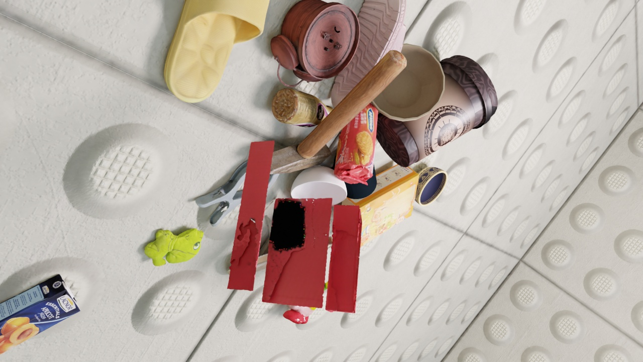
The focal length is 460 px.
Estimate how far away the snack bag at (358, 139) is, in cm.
90.9
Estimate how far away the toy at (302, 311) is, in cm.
118.7
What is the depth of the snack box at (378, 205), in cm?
113.8
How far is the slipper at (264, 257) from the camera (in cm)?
101.4
